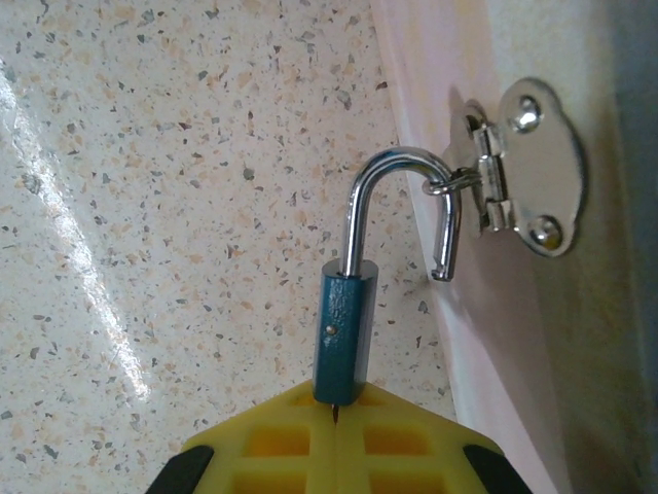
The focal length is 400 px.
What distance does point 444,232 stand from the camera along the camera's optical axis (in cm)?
7.5

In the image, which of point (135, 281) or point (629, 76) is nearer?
point (629, 76)

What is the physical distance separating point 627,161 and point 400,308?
9.7 centimetres

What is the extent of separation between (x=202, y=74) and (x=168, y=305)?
0.231 feet

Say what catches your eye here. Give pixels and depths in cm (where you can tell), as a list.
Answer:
- pink picture-printed box (535,350)
- metal hasp (524,175): 5.5 cm

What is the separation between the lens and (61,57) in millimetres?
112

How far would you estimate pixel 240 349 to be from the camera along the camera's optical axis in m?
0.13

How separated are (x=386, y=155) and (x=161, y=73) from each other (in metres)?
0.08

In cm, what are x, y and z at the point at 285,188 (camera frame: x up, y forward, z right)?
(1.9, 12.4, -1.4)

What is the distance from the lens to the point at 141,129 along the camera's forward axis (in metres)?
0.12

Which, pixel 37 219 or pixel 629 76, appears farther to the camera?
pixel 37 219

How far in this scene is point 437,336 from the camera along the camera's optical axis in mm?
137

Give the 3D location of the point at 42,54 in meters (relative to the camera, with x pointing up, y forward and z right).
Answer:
(0.055, 0.111, -0.080)

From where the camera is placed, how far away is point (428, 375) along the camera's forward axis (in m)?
0.14

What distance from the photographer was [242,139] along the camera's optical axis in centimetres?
12.0

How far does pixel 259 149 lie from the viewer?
0.12 metres
